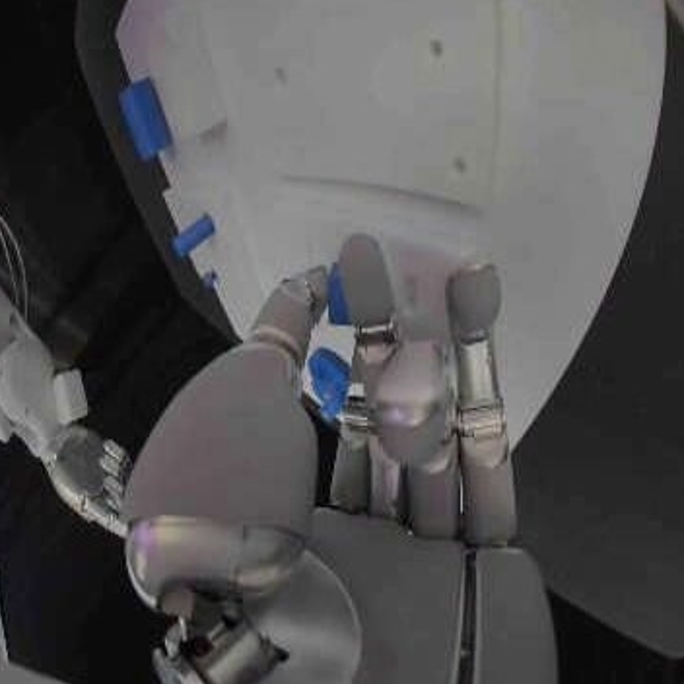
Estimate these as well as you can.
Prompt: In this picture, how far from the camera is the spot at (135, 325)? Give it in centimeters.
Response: 112.4 cm

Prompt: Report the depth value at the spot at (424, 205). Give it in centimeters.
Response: 10.1 cm

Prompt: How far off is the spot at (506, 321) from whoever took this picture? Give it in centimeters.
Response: 10.5 cm

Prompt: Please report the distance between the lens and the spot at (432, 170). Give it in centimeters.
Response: 8.7 cm

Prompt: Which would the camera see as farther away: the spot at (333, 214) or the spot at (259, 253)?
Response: the spot at (259, 253)

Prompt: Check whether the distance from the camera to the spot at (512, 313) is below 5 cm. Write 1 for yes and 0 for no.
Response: 0

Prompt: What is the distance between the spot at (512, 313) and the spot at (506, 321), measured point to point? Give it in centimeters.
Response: 0.5 cm

